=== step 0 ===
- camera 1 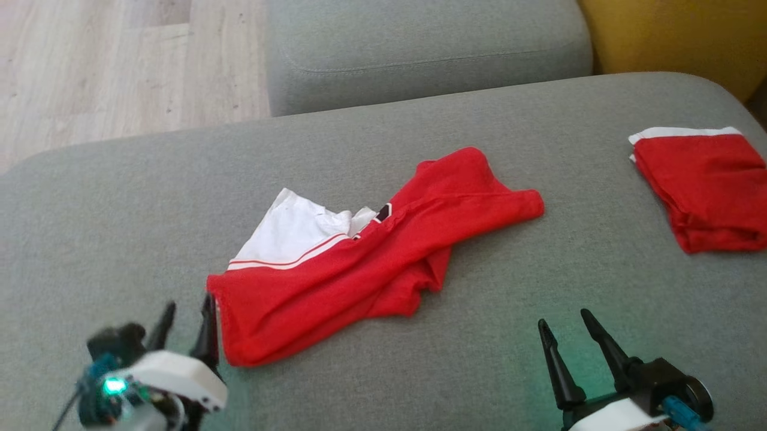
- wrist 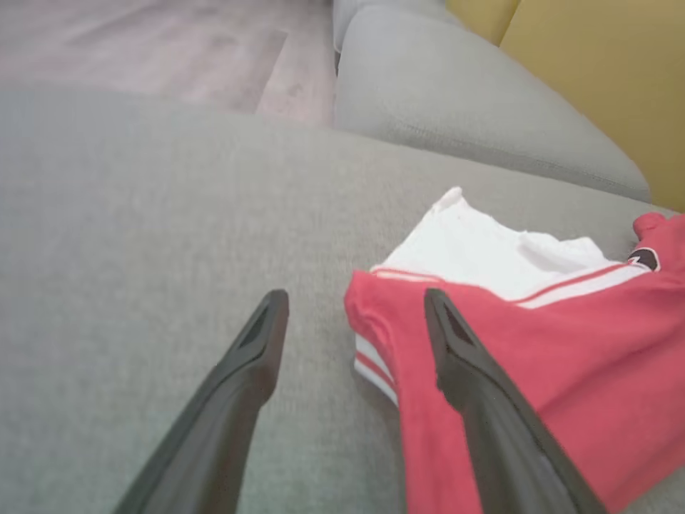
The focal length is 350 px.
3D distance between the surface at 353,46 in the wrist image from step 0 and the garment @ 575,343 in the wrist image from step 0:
105 cm
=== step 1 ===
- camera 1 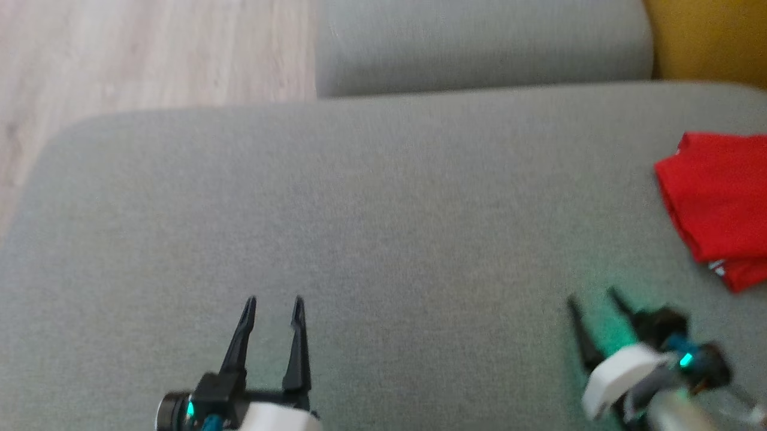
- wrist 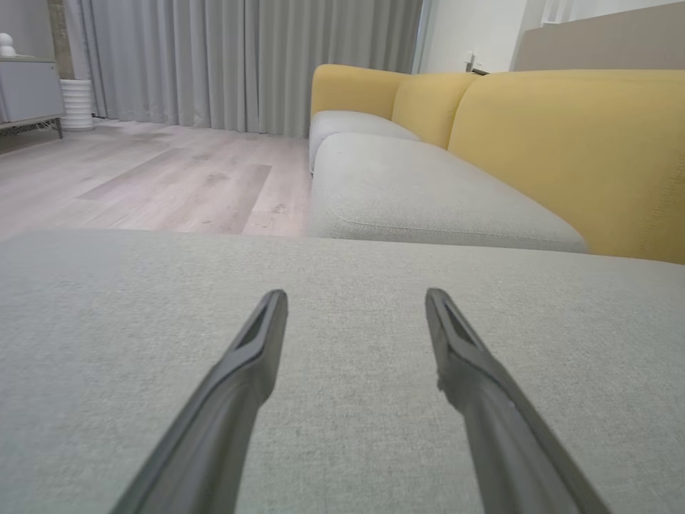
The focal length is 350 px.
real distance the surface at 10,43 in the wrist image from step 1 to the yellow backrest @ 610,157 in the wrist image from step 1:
318 cm
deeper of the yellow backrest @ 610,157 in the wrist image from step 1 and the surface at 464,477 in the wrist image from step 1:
the yellow backrest @ 610,157 in the wrist image from step 1
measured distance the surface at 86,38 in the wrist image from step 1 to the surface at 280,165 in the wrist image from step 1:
236 cm
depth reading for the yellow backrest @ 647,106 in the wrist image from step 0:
71 cm
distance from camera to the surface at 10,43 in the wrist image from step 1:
213 cm
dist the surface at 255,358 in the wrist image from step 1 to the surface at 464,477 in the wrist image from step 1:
15 cm
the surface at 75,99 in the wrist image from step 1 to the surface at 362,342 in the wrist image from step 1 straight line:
329 cm
